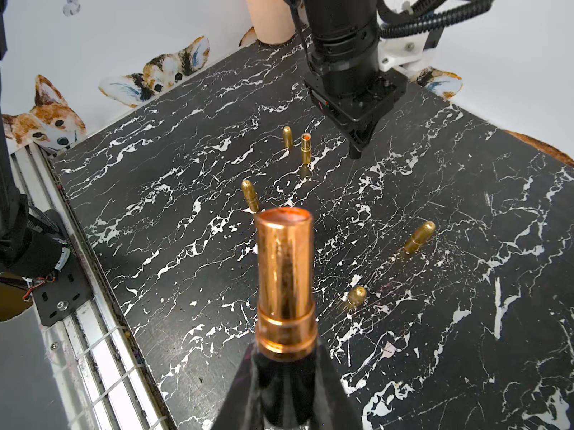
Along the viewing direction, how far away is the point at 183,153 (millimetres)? The z-distance from the camera to the point at 183,153 is 496 mm.
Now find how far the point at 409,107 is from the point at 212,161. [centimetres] The distance from the point at 212,161 to the point at 409,107 is 42 cm.
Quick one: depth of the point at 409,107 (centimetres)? In this image, the depth of the point at 409,107 is roughly 51 cm.
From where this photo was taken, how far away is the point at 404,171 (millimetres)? The point at 404,171 is at a depth of 436 mm.
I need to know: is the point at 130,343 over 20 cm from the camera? yes
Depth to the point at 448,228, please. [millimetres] Measured from the camera, the point at 448,228 is 380 mm away.
